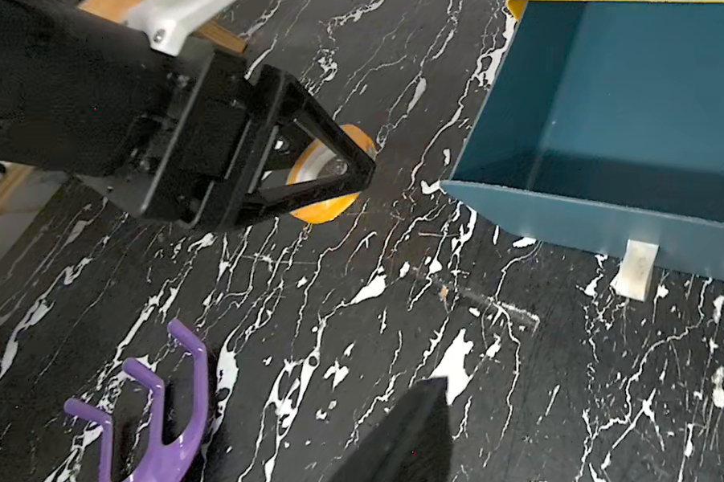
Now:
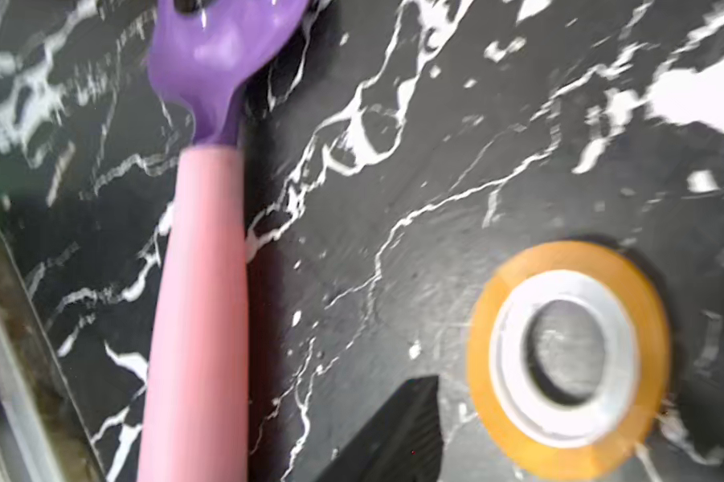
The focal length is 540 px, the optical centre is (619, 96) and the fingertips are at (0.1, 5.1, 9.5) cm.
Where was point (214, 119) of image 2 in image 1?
out of view
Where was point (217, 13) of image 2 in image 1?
[141, 469]
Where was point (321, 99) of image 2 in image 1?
out of view
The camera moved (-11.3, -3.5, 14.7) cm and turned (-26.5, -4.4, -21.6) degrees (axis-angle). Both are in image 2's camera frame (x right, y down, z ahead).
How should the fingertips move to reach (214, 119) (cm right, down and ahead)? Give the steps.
Same point in image 1: out of view, so can't triangulate
Estimated depth: about 18.0 cm
Right of the camera = (x - centre x) * depth / focal length = (214 - 619) * 18.0 / 540 = -13.5 cm
Down from the camera = (y - centre y) * depth / focal length = (119 - 96) * 18.0 / 540 = 0.8 cm
From the fingertips = (right, down, depth) - fingertips = (-13.5, 0.8, 18.0) - (0.1, 5.1, 9.5) = (-13.6, -4.3, 8.5) cm
Is that point where the fingertips would close? no
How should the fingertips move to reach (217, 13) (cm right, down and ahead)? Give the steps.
Same point in image 1: (141, 469)
Lens distortion: small
Without the rotation = (141, 469) rotated by (26.5, 4.4, 21.6) degrees = (212, 15)
Parallax in x = 212 - 217 = -5 px, too small to triangulate
Estimated depth: about 19.4 cm
Right of the camera: about -14.4 cm
Down from the camera: about -2.8 cm
From the fingertips = (right, down, depth) - fingertips = (-14.4, -2.8, 19.4) - (0.1, 5.1, 9.5) = (-14.5, -7.9, 9.9) cm
Is that point where the fingertips would close? no
